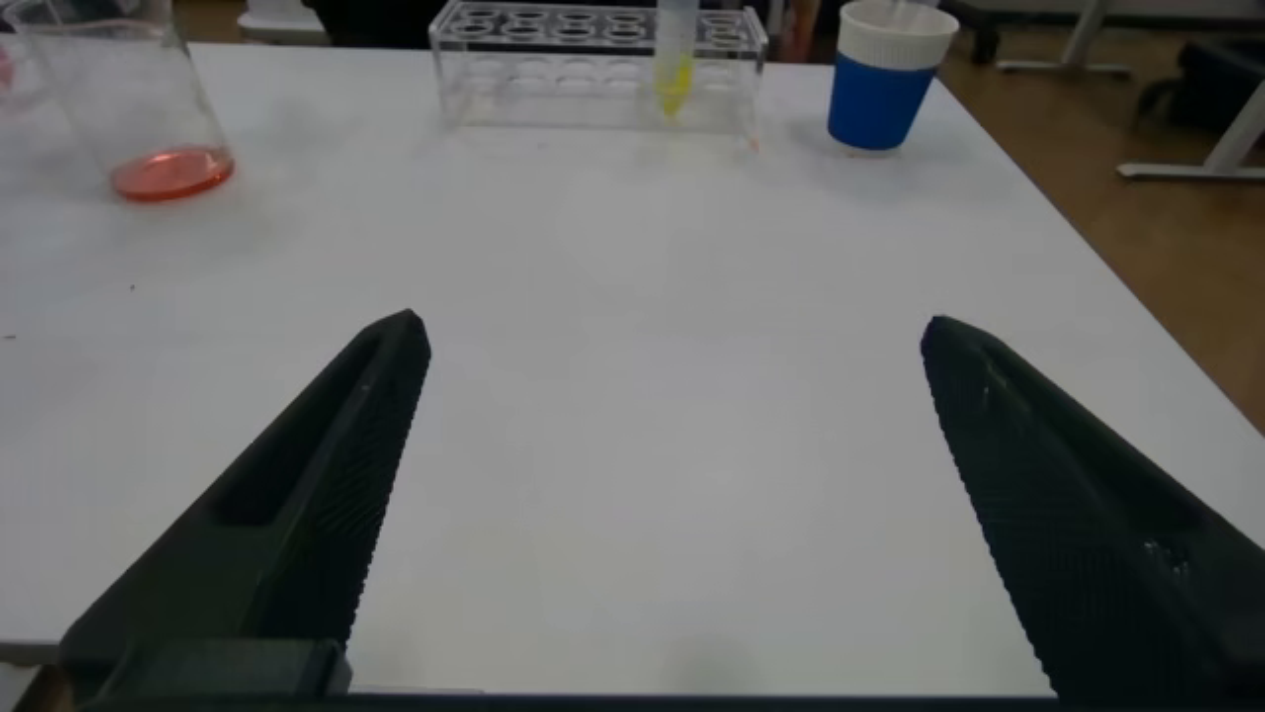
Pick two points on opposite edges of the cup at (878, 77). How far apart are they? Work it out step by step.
Real span ~ 6.4 cm
Opposite edges: (835, 72), (930, 83)
Apparent span = sqrt((930 - 835)**2 + (83 - 72)**2) = 96 px
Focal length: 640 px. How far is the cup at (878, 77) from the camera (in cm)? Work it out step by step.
Depth = focal length * real span / apparent span = 640 * 6.4 / 96 = 42.7 cm
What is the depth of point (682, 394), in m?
0.304
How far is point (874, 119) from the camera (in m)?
0.461
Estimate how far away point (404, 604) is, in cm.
22.7
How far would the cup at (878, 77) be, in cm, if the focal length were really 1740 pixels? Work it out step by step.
Depth = focal length * real span / apparent span = 1740 * 6.4 / 96 = 116.0 cm
